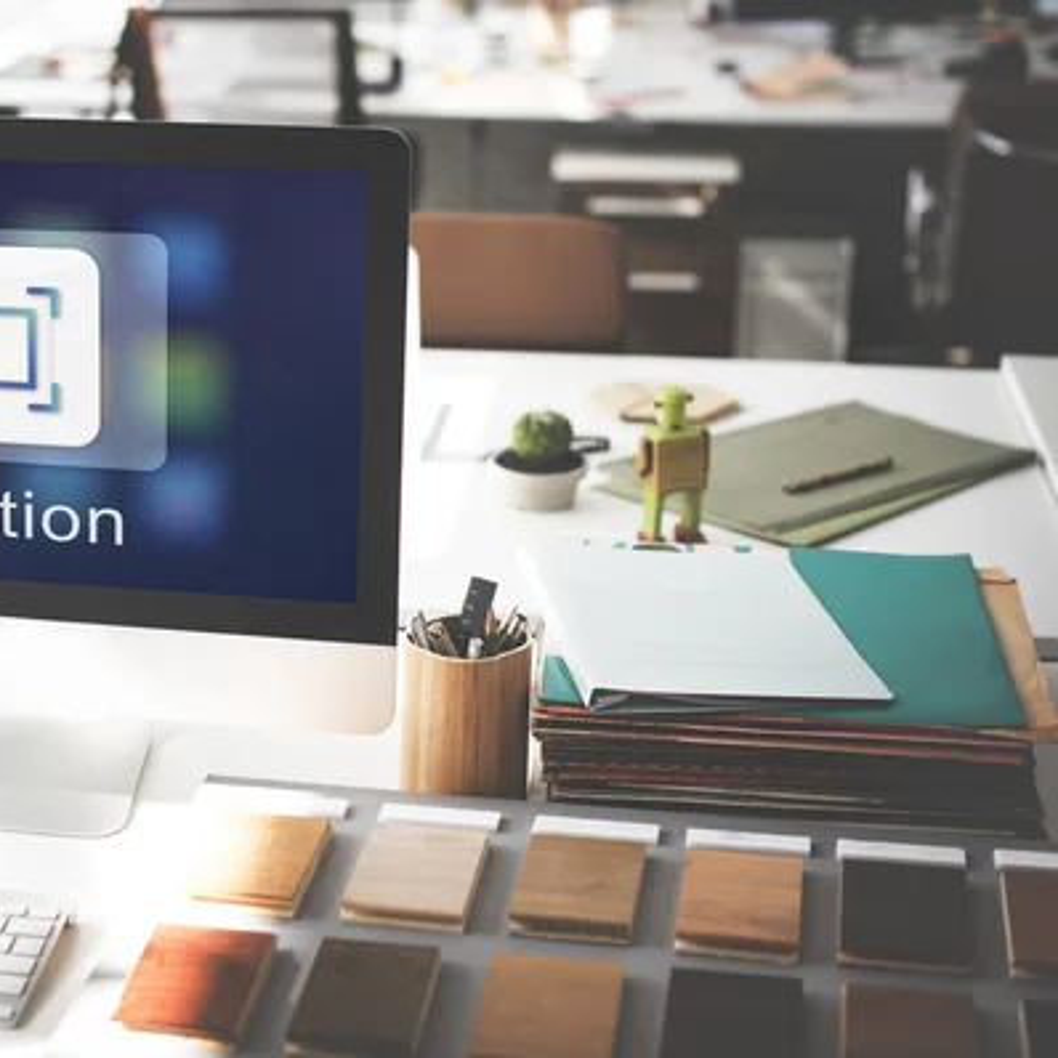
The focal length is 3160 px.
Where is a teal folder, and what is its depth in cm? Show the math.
Location: (897, 639)
Edge pixels: (546, 660), (998, 644)
Size in pixels = √((998 − 546)² + (660 − 644)²) = 452 px
True size ≈ 28.8 cm
Depth = focal length × true size / size in pixels = 3160 × 28.8 / 452 = 201.3 cm
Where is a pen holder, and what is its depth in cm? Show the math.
Location: (463, 721)
Edge pixels: (453, 620), (471, 796)
Size in pixels = √((471 − 453)² + (796 − 620)²) = 177 px
True size ≈ 10.8 cm
Depth = focal length × true size / size in pixels = 3160 × 10.8 / 177 = 192.8 cm
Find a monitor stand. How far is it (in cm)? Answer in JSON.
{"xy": [25, 777], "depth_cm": 201.4}
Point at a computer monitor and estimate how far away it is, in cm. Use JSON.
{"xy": [14, 431], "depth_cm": 192.8}
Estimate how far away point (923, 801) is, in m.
1.908
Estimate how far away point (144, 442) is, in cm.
191.0
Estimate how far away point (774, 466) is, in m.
2.550
